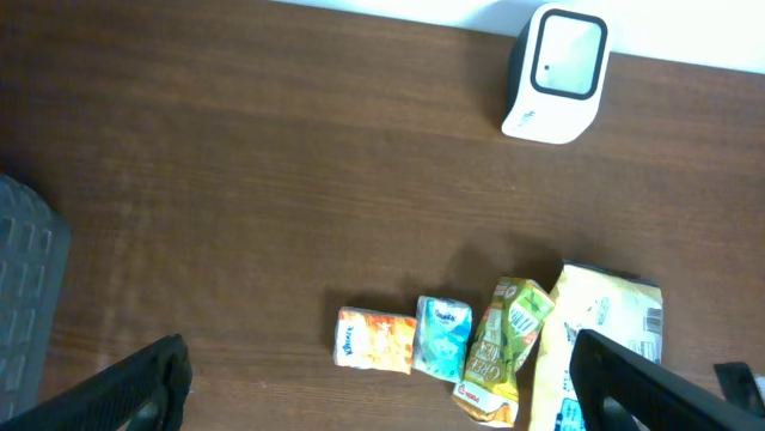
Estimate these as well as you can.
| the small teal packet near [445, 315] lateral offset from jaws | right by 5.9 centimetres |
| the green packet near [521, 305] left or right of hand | right |
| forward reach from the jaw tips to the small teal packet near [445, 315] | 22.4 centimetres |
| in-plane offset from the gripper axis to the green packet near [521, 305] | right by 12.7 centimetres; down by 16.0 centimetres |
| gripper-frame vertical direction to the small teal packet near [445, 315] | down |
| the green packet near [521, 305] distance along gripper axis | 21.6 centimetres |
